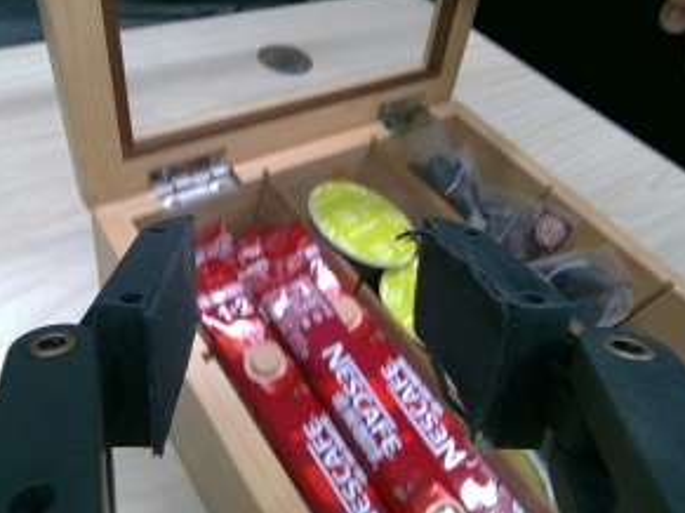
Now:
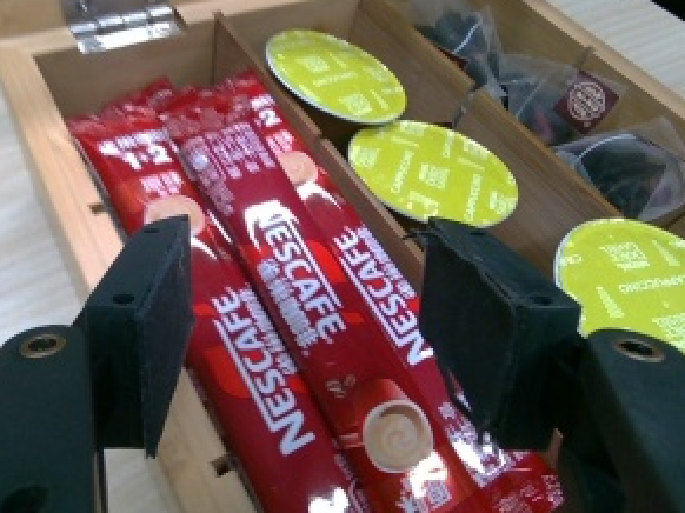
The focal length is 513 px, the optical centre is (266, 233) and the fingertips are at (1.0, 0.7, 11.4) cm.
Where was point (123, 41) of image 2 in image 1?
[193, 198]
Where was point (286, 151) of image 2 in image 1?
[335, 297]
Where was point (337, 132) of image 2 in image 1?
[370, 275]
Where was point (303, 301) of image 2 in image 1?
[369, 427]
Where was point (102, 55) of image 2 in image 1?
[178, 210]
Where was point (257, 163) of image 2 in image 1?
[320, 313]
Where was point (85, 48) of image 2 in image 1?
[165, 206]
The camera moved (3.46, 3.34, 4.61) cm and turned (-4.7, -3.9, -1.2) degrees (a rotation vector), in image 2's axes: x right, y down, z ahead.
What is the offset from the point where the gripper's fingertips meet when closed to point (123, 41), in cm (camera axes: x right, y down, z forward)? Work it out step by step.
Same point in image 1: (193, 198)
Lens distortion: small
With the camera's turn undone = (193, 198) rotated by (4.7, 3.9, 1.2) degrees = (229, 155)
Shift in y = 155 − 41 = 114 px
Pixels from centre = 155 − 233 = -78 px
Depth = (focal length × move down − pixels from centre × move ahead) / shift = (513 × 3.34 − (-78) × 4.61) / 114 = (1713.42 − (-359.58)) / 114 = 2073 / 114 = 18.2 cm
Right of the camera = (x − centre x) × depth / focal length = (123 − 266) × 18.2 / 513 = -5.1 cm
Down from the camera = (y − centre y) × depth / focal length = (41 − 233) × 18.2 / 513 = -6.8 cm
From the fingertips = (right, down, depth) − fingertips = (-5.1, -6.8, 18.2) − (1.0, 0.7, 11.4) = (-6.1, -7.5, 6.8) cm
Would closing now pinch that exact spot? no
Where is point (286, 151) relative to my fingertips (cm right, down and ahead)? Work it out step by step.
Same point in image 1: (335, 297)
Lens distortion: small
With the camera's turn undone = (335, 297) rotated by (4.7, 3.9, 1.2) degrees = (369, 257)
Shift in y = 257 − 151 = 106 px
Pixels from centre = 257 − 233 = 24 px
Depth = (focal length × move down − pixels from centre × move ahead) / shift = (513 × 3.34 − 24 × 4.61) / 106 = (1713.42 − 110.64) / 106 = 1602.78 / 106 = 15.1 cm
Right of the camera = (x − centre x) × depth / focal length = (286 − 266) × 15.1 / 513 = 0.6 cm
Down from the camera = (y − centre y) × depth / focal length = (151 − 233) × 15.1 / 513 = -2.4 cm
From the fingertips = (right, down, depth) − fingertips = (0.6, -2.4, 15.1) − (1.0, 0.7, 11.4) = (-0.4, -3.1, 3.7) cm
Would closing now pinch that exact spot? no
